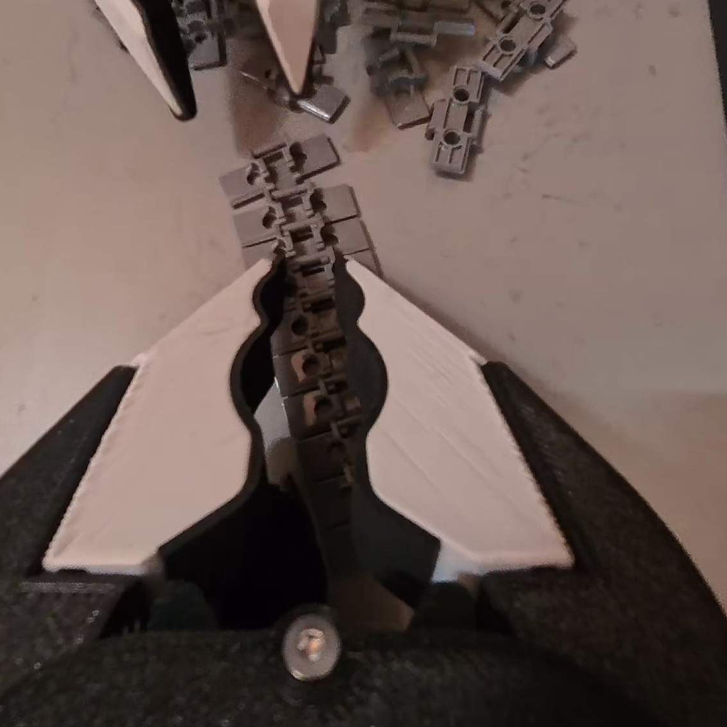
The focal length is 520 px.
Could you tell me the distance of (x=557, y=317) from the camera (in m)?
0.16

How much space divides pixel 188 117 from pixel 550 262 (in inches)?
4.57

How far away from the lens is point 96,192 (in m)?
0.16

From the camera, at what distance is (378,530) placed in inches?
2.98

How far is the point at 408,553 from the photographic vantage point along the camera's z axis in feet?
0.24

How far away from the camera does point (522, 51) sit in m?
0.16

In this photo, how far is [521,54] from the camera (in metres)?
0.16

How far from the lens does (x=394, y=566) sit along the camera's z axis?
3.07 inches

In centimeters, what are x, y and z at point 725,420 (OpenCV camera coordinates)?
(9.6, 1.3, 15.2)

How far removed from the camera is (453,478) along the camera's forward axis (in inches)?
3.03

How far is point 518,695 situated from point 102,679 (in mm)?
39

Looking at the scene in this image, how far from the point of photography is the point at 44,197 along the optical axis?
0.532 ft

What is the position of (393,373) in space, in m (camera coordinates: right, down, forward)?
(0.005, 0.001, 0.095)

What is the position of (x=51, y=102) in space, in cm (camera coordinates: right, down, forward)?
(-11.2, -9.4, 16.8)
